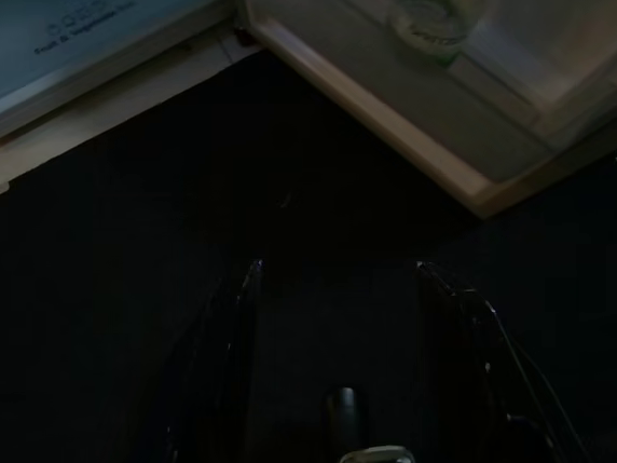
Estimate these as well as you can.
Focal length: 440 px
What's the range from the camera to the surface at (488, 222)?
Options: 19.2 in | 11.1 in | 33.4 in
19.2 in

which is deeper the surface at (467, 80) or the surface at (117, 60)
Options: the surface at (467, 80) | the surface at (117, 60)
the surface at (117, 60)

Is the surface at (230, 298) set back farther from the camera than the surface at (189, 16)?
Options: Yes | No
No

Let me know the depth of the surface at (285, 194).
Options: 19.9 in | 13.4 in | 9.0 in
19.9 in

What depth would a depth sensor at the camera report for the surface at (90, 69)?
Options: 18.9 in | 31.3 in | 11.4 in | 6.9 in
18.9 in

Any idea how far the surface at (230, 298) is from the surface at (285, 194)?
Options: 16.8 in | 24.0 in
16.8 in

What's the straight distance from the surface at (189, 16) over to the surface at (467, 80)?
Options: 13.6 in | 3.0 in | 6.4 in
13.6 in

